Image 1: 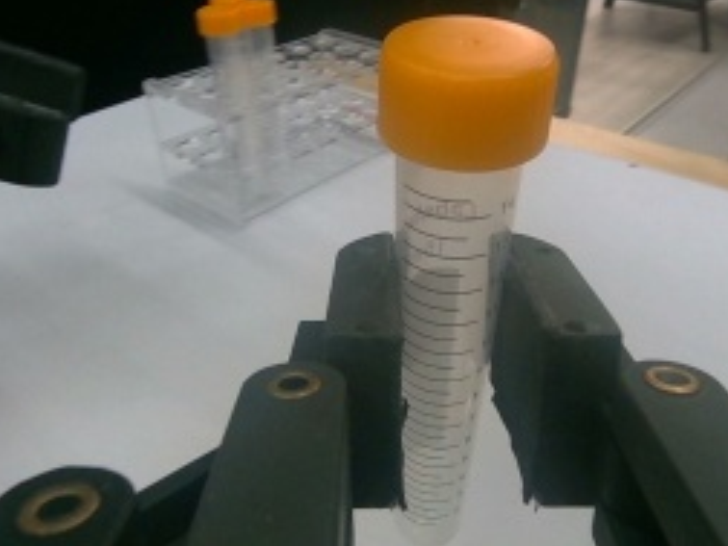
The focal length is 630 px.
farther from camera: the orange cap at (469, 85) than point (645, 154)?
no
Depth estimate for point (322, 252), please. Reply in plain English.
365 millimeters, roughly.
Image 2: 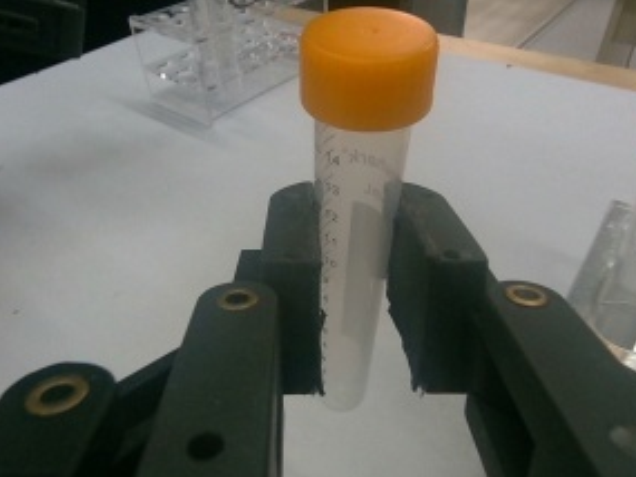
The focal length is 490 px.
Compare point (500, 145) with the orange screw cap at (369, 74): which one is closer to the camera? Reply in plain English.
the orange screw cap at (369, 74)
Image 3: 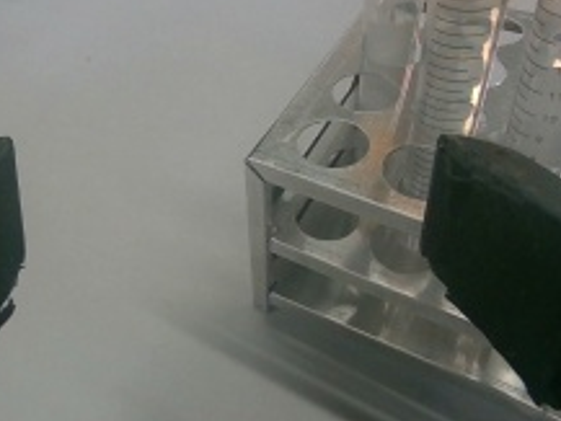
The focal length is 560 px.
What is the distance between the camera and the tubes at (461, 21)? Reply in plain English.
129 millimeters, roughly.
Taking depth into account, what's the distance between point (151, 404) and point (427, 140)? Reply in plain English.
approx 116 millimeters
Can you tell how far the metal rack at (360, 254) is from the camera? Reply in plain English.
It's about 167 millimeters away.
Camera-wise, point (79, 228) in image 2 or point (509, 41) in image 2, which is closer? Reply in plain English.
Point (79, 228) in image 2 is closest.
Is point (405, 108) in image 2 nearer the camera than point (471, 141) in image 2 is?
yes
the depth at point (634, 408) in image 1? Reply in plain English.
It's about 67 millimeters away.
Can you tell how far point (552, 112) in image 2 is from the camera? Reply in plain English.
Maybe 382 millimeters.
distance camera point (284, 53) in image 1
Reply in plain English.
About 445 millimeters from the camera.
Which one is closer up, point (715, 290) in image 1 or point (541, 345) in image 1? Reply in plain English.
Point (541, 345) in image 1, it seems.
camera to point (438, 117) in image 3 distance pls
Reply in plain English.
150 millimeters or so.
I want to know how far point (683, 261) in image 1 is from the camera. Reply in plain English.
Its depth is about 349 millimeters.
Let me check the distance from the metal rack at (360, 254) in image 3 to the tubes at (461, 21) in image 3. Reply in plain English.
It comes to 68 millimeters.
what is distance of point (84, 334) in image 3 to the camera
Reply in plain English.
Maybe 194 millimeters.
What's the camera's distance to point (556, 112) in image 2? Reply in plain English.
381 millimeters from the camera.
